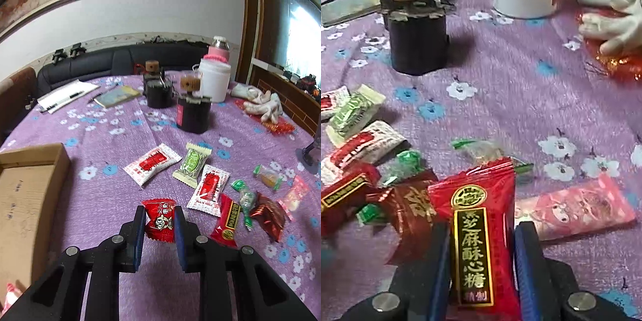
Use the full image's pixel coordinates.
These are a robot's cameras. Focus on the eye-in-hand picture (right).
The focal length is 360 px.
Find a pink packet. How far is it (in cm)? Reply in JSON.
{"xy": [576, 207], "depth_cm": 20.7}
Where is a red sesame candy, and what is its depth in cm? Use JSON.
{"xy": [484, 247], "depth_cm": 10.6}
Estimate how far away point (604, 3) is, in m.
0.420
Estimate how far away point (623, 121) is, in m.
0.268
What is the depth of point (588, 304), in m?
0.073
